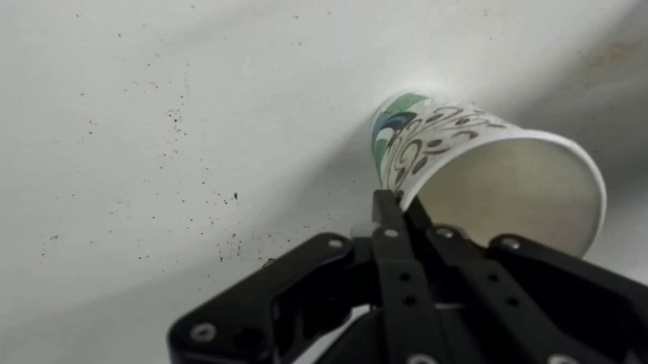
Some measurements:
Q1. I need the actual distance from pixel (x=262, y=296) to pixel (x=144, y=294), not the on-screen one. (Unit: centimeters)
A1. roughly 24.9 cm

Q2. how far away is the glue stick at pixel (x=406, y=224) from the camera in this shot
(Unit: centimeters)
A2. not found

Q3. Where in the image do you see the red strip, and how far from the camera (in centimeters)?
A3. not in frame

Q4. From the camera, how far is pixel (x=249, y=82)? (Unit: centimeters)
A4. roughly 23.0 cm

